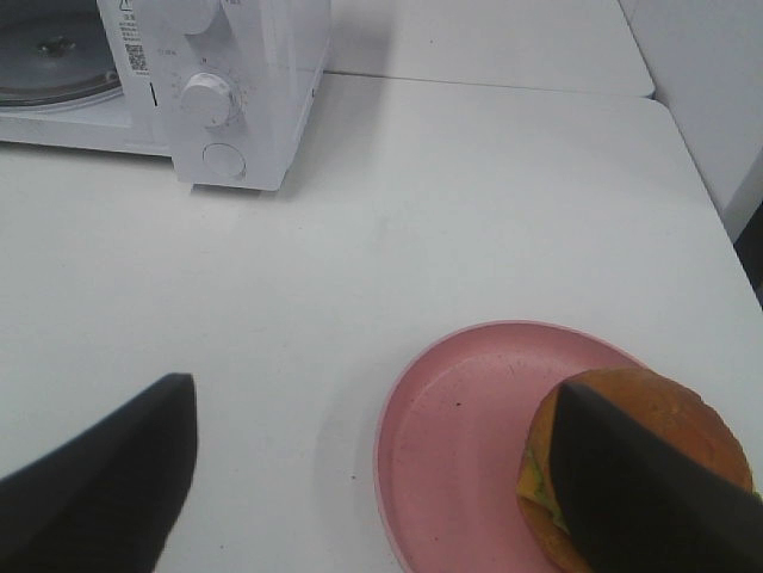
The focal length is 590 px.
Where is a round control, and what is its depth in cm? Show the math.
Location: (208, 100)
Edge pixels: (195, 120), (223, 80)
Size in the image = √((223 - 195)² + (120 - 80)²) = 49 px
True size ≈ 3.9 cm
Distance = focal length × true size / size in the image = 590 × 3.9 / 49 = 47.0 cm
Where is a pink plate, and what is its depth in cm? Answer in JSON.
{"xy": [454, 423], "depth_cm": 38.7}
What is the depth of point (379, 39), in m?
0.761
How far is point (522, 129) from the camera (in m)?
0.634
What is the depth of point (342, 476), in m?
0.368
